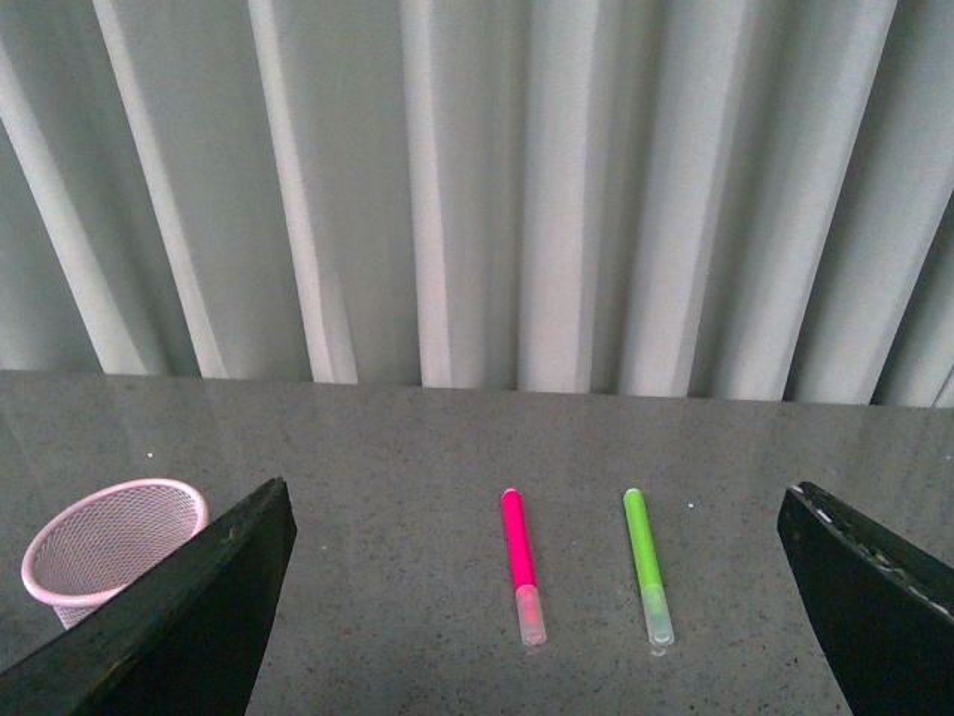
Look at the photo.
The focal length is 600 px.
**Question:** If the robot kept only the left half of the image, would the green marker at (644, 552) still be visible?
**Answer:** No

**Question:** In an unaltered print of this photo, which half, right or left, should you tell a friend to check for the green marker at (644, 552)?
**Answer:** Right

